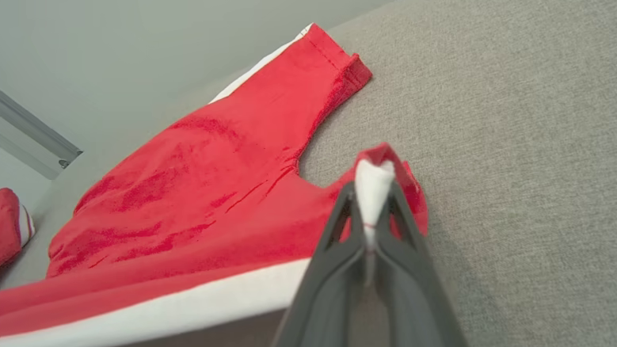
Prompt: Can you tell if the garment located at (x=198, y=192) is closer to the camera than pixel (x=468, y=76)?
Response: no

Prompt: Is pixel (x=534, y=224) at less than 80 mm from the camera?
Response: no

Prompt: Please compare pixel (x=509, y=198) and pixel (x=349, y=116) and say which is nearer to the camera. Tell me briefly.
Response: The closer one is pixel (x=509, y=198).

Prompt: How far is pixel (x=559, y=218) from where the picture was taken (millimetres)? Tell me briefly.
Response: 170 mm.

Prompt: Checking: how far is pixel (x=394, y=17) from my camera right now (millimetres)? Tell me briefly.
Response: It's about 384 mm away.

Prompt: How far away from the viewer does pixel (x=87, y=198) sit (millimetres)? Tell me briefly.
Response: Around 383 mm.

Prompt: I'm wondering how far pixel (x=468, y=76) is from the garment located at (x=198, y=192). I need it in millimetres. Tell me briefly.
Response: 228 mm

